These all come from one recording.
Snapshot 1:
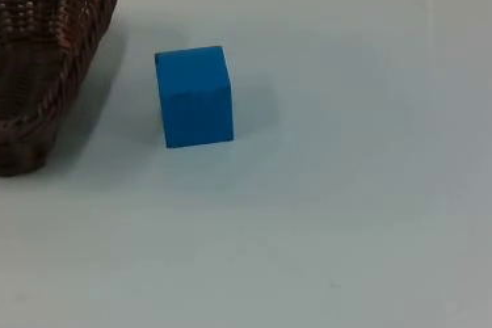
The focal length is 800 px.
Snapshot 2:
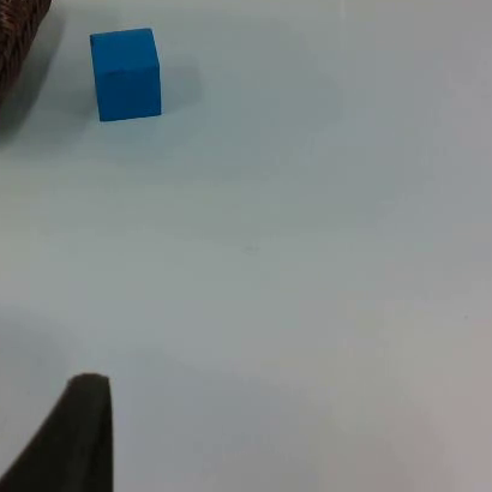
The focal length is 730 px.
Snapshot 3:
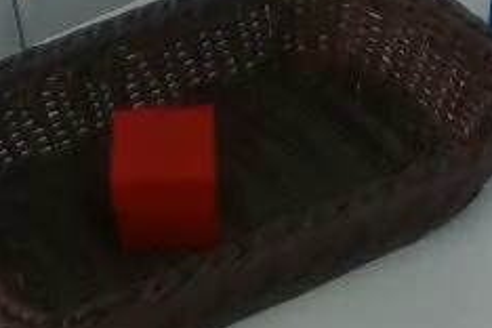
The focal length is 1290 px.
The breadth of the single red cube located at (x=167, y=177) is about 5.0 cm.
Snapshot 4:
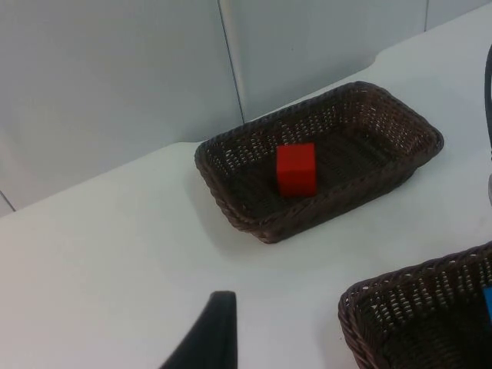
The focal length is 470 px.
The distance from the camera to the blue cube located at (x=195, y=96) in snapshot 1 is 54.9 cm.
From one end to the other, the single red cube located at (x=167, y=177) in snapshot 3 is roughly 7.0 cm.
